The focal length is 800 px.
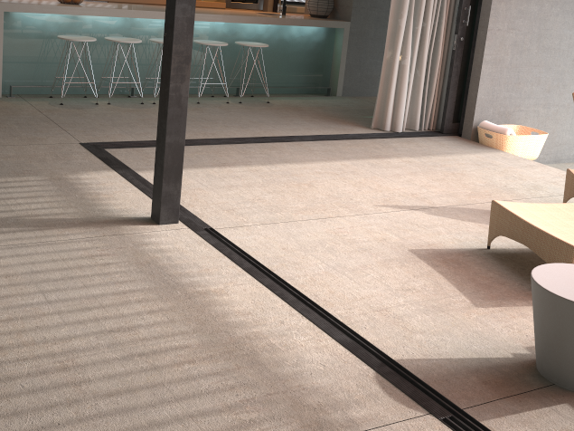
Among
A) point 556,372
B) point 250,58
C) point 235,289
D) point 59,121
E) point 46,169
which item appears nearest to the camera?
point 556,372

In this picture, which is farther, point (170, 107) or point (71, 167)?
point (71, 167)

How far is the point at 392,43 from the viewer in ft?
24.9

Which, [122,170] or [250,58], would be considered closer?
[122,170]

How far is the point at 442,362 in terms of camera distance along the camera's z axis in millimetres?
3388

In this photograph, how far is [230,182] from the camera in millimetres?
5594

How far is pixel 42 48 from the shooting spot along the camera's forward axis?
25.2 feet

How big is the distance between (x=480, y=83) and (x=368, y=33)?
218cm

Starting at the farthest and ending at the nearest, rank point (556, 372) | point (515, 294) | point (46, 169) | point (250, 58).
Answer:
point (250, 58) > point (46, 169) > point (515, 294) > point (556, 372)

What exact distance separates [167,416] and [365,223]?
2541mm

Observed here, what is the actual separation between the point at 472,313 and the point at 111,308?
1688mm

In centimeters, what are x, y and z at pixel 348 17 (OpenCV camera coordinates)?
(74, -235, 938)

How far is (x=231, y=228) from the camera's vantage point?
15.3ft

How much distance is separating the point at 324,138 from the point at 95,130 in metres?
2.05

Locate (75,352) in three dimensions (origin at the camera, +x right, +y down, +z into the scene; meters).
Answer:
(-0.80, 0.52, 3.07)

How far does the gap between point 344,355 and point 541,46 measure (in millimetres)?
5775

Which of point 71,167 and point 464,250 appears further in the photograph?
point 71,167

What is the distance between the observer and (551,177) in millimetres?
6753

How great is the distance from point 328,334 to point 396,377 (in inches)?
15.4

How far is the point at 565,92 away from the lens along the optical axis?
8.47 m

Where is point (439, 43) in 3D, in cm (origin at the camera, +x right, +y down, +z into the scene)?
(150, -169, 780)

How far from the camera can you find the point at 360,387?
10.1ft

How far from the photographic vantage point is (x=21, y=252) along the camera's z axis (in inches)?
155
